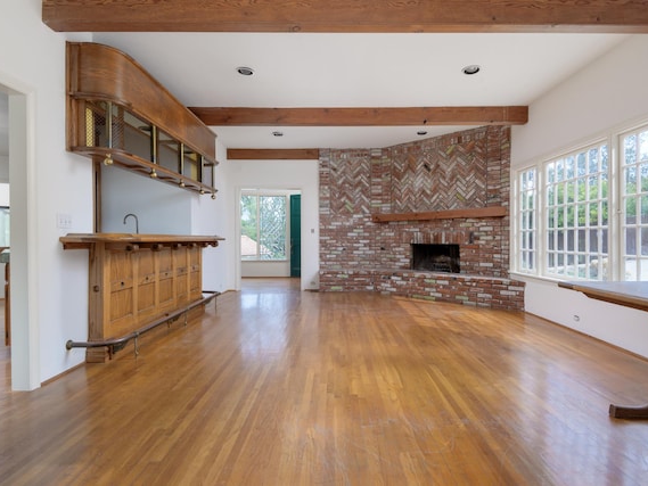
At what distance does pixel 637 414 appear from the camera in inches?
73.8

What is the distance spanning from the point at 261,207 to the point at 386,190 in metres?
3.79

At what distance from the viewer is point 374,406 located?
2022mm

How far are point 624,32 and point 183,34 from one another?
11.6 ft

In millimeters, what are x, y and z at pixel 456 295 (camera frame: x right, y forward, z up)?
(2067, 5225, -818)

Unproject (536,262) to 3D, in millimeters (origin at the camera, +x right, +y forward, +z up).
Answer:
(2804, 4373, -254)

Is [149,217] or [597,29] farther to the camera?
[149,217]

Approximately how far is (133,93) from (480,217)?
15.6 feet

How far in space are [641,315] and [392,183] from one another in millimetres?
4422

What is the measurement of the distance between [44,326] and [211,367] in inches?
46.0

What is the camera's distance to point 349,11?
2439 millimetres

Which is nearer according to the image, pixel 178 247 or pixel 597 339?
pixel 597 339

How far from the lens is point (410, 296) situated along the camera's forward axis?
5829mm

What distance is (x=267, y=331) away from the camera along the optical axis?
373cm

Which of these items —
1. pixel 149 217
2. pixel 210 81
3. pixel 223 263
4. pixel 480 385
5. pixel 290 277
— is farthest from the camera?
pixel 290 277

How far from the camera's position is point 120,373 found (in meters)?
2.60

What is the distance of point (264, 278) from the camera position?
8848 millimetres

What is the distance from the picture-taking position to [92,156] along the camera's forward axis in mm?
2814

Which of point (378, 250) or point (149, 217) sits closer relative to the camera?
point (149, 217)

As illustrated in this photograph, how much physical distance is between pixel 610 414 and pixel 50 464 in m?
2.89

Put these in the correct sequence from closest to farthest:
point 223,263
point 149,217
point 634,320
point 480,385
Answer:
point 480,385 < point 634,320 < point 149,217 < point 223,263

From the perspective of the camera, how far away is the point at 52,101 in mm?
2500

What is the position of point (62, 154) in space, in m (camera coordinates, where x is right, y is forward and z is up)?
(-1.95, 2.58, 0.66)
